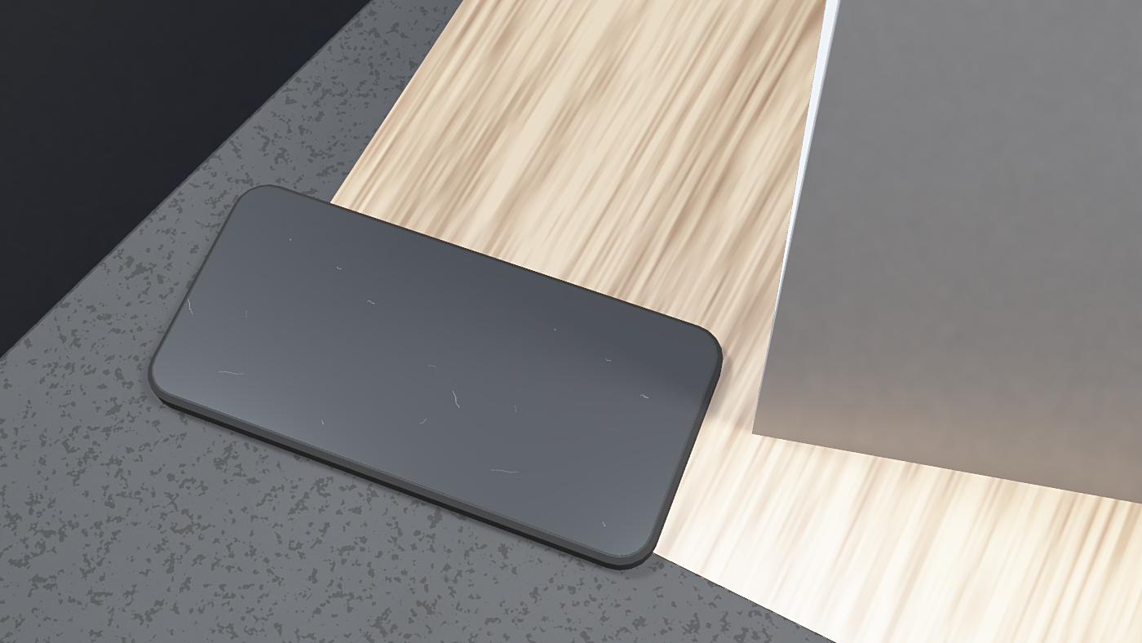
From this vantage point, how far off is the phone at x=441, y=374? 42.0 cm
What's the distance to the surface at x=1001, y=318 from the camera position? 32.8 cm
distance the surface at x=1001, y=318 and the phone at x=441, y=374 15.7 cm
